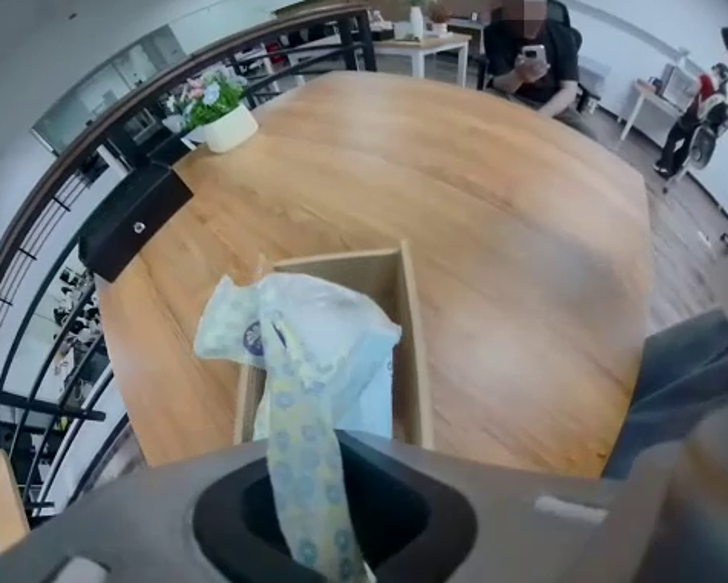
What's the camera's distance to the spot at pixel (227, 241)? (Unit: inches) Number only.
12.2
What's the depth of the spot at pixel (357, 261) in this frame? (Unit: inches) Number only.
7.7
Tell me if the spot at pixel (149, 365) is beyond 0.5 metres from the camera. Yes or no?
no
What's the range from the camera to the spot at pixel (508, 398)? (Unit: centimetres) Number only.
18.9
